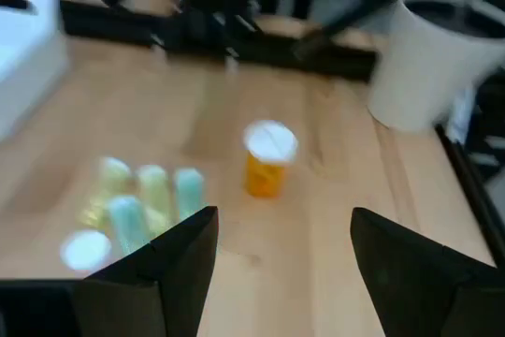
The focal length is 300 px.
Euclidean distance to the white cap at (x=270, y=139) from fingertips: 167 mm
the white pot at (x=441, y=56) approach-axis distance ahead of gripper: 243 mm
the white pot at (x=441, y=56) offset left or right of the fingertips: right: 184 mm
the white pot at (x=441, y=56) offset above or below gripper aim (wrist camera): up: 62 mm
